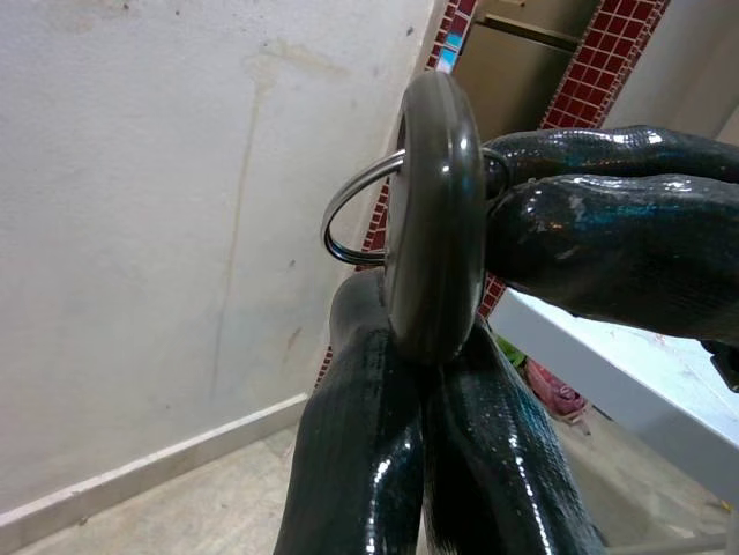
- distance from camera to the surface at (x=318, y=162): 80.7 centimeters
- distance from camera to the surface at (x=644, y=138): 9.0 centimeters
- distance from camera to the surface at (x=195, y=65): 57.7 centimeters
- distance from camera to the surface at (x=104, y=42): 49.9 centimeters
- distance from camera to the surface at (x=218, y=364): 89.2 centimeters
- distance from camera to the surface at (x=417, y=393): 6.5 centimeters
